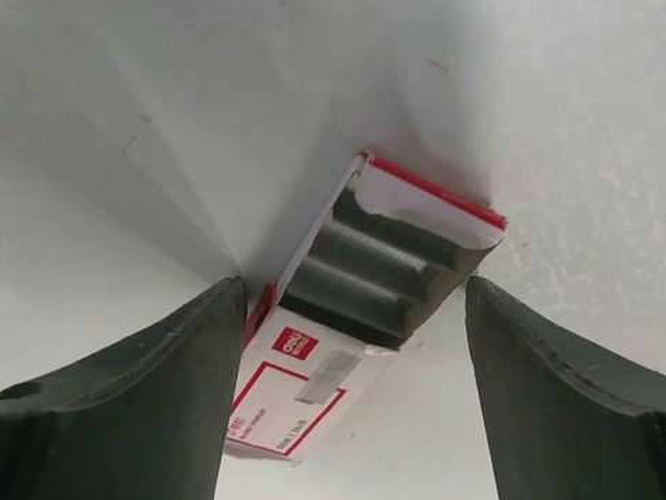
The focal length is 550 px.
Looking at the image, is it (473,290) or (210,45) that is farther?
(473,290)

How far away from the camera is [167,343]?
99 millimetres

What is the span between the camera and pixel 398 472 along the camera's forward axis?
21.1 cm

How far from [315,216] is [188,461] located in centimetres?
6.1

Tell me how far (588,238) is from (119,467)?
11.8cm

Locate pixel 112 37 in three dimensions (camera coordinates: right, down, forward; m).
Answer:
(-0.043, -0.042, 0.107)

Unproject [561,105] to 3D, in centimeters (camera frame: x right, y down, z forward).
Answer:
(5.0, -3.1, 11.5)

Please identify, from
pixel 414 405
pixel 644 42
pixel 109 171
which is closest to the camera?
pixel 644 42

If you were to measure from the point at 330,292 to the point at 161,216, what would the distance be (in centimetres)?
4.6

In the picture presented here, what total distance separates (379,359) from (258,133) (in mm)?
70

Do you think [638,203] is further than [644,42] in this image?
Yes

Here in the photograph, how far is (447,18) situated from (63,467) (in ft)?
0.314

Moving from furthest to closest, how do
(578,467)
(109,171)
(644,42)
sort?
(109,171), (644,42), (578,467)

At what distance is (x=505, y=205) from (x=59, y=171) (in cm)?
10.5

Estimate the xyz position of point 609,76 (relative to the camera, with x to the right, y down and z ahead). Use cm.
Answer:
(5.8, -3.6, 11.0)

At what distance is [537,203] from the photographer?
0.131 m

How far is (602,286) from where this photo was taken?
0.148 m

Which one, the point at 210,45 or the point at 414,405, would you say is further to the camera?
the point at 414,405

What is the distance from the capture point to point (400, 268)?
0.135 metres

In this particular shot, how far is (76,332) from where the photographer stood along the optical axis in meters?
0.162

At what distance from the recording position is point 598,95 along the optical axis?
11.3cm

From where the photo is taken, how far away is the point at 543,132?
0.119m

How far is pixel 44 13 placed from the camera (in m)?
0.105
